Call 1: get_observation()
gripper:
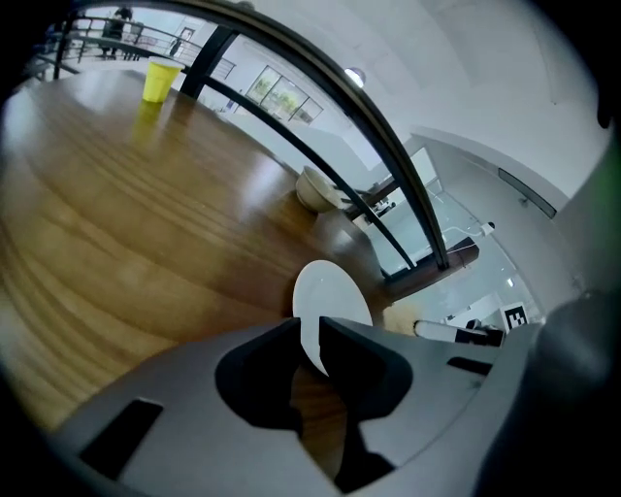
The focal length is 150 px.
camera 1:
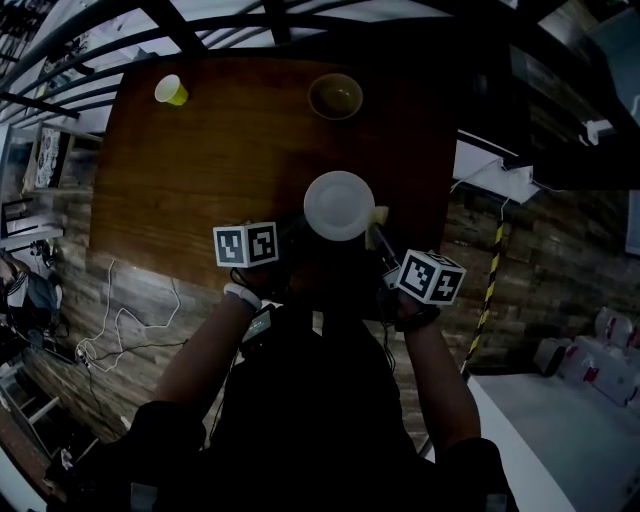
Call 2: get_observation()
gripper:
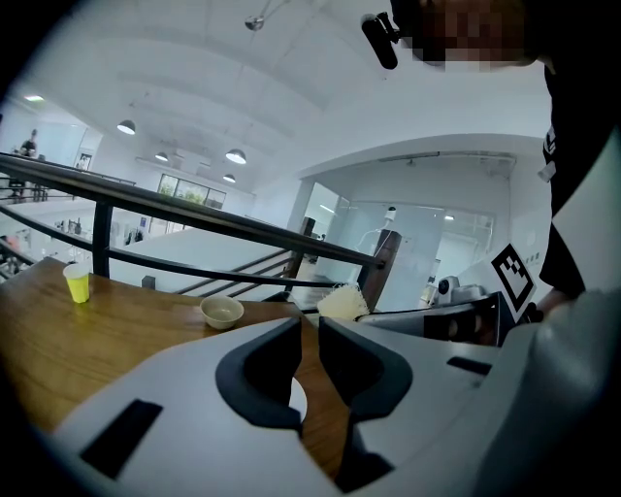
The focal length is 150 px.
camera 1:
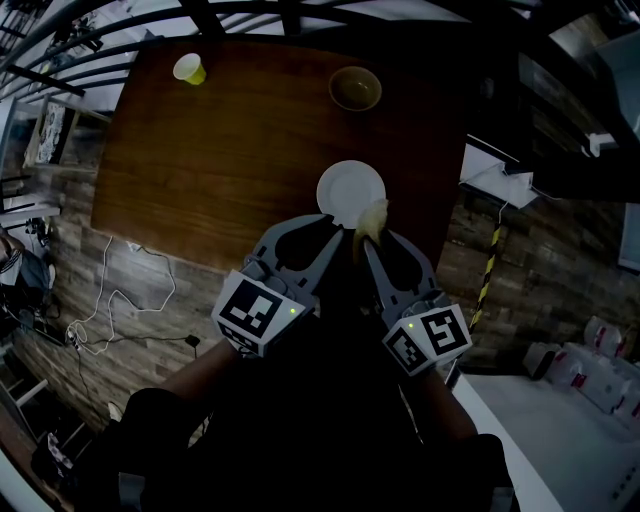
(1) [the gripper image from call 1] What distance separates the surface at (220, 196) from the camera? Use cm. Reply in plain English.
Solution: The surface at (220, 196) sits about 14.9 centimetres away.
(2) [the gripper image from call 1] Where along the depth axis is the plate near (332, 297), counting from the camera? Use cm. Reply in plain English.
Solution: 20.4 centimetres.
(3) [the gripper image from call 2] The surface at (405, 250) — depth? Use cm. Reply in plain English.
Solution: Looks like 299.9 centimetres.
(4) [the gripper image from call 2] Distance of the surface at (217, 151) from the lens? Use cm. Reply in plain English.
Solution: It's 396.3 centimetres away.
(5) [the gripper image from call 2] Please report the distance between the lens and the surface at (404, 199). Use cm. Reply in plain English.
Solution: About 301.8 centimetres.
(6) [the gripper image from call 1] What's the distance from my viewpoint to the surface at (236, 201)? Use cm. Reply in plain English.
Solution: Roughly 16.3 centimetres.
